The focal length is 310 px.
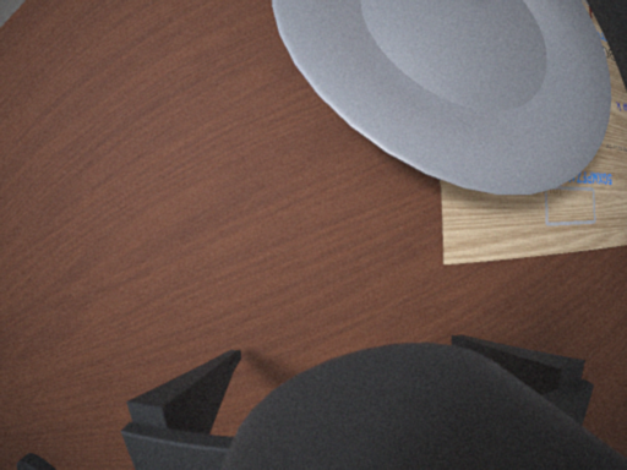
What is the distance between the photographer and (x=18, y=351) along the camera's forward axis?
152 mm

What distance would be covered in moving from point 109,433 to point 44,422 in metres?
0.09

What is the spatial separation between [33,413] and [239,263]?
251mm

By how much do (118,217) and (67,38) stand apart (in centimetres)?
15.0

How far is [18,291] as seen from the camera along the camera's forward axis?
0.15 metres

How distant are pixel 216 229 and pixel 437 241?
0.11 metres

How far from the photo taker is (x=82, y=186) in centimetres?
14.3

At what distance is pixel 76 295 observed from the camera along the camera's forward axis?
0.15 meters

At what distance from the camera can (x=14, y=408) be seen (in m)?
0.16

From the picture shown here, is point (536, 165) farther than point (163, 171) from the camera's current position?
No

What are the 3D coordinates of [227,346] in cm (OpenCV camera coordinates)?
(-4.4, 5.7, 14.5)

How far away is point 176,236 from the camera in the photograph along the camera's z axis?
0.14m

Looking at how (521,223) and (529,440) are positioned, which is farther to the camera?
(521,223)

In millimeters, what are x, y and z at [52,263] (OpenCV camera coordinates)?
(-167, 18, 146)

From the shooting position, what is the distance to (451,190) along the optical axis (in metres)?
0.14

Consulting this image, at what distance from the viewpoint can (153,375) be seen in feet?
0.48

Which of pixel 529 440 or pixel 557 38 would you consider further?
pixel 557 38
